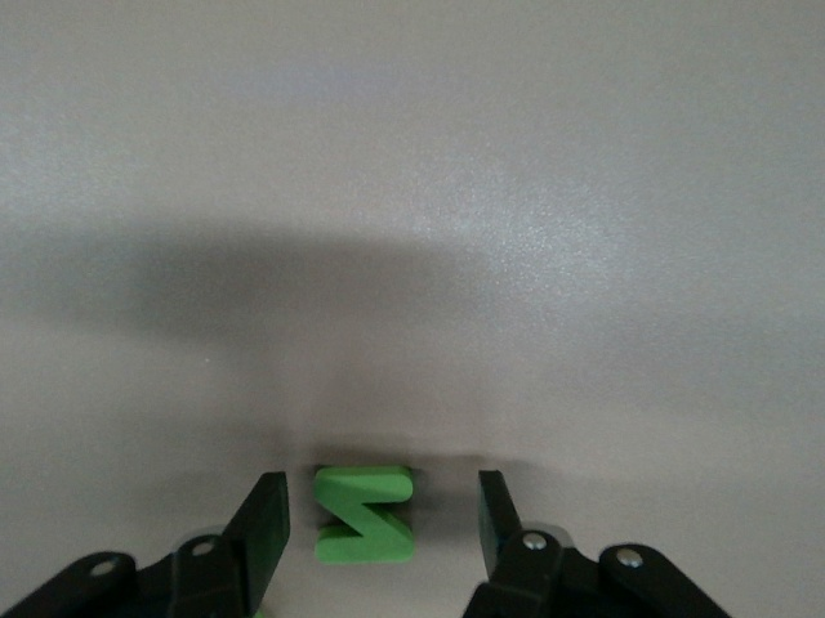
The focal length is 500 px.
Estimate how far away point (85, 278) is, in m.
0.154
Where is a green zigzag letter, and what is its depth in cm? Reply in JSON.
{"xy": [374, 537], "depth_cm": 15.6}
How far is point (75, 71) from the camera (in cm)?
14.7
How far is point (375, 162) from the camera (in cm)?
15.2
